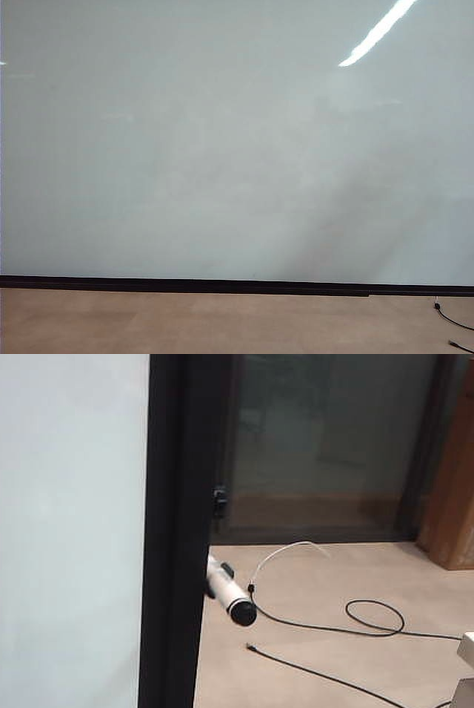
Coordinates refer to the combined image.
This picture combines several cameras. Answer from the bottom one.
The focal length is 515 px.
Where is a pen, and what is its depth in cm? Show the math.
Location: (232, 595)
Edges: (215, 600), (238, 584)
Apparent span = √((238 - 215)² + (600 - 584)²) = 28 px
True span ≈ 1.6 cm
Distance = focal length × true span / apparent span = 515 × 1.6 / 28 = 29.4 cm
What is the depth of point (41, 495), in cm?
27.2
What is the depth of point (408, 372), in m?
2.421
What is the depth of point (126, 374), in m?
0.256
